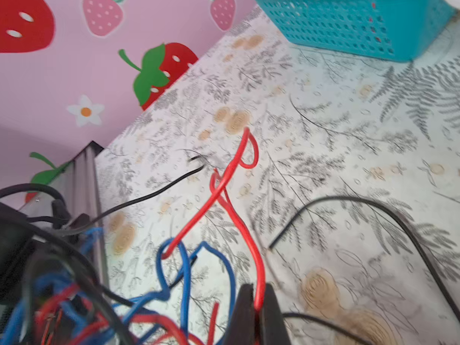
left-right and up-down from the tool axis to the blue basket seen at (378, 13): right 107 millimeters; up 91 millimeters
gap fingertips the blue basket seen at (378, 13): 230 millimeters
